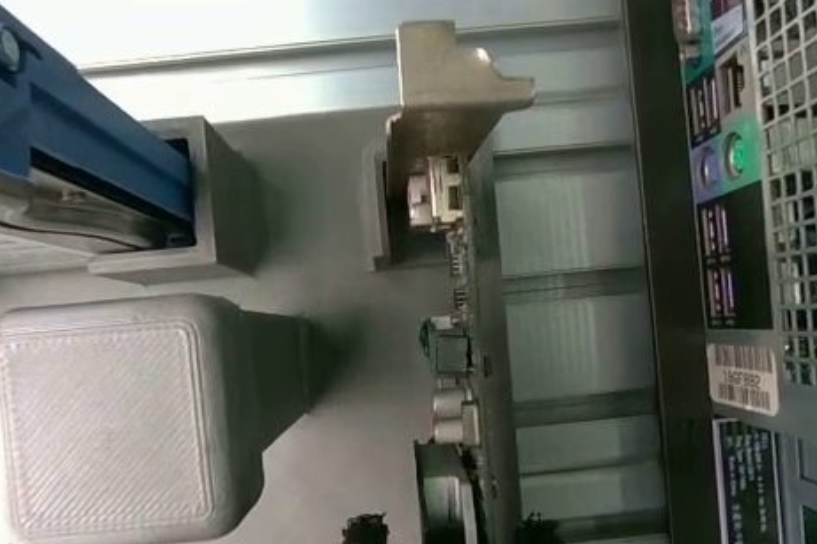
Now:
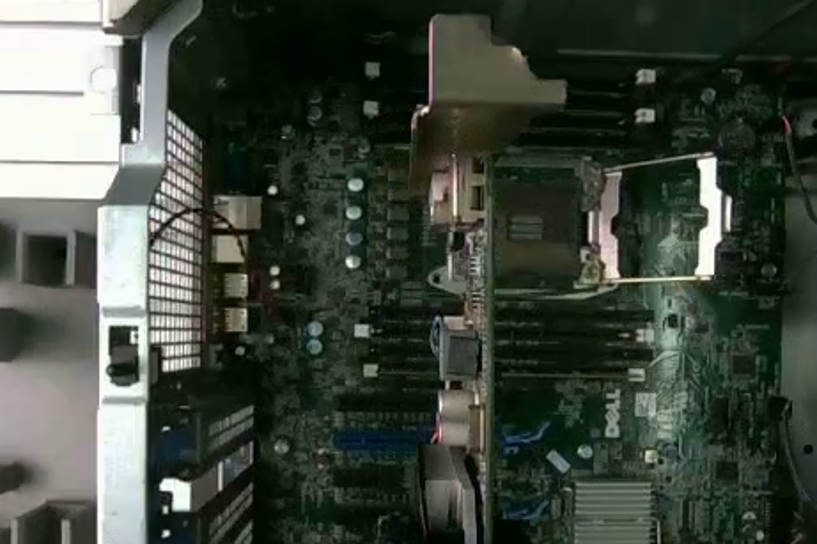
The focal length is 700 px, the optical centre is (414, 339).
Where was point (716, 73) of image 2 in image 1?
out of view
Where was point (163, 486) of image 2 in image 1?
out of view
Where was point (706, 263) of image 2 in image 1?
out of view
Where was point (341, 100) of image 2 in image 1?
out of view
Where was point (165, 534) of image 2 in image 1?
out of view
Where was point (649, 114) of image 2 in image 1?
out of view
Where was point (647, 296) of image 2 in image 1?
out of view
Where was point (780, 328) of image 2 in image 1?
out of view
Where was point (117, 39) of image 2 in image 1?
out of view
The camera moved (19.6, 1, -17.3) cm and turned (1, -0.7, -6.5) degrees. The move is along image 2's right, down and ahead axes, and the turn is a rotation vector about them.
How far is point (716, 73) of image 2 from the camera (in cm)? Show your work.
Same point in image 1: out of view, so can't triangulate
Depth by eye ~ 37.7 cm
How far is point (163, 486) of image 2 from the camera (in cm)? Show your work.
Same point in image 1: out of view, so can't triangulate
Depth by eye ~ 26.8 cm
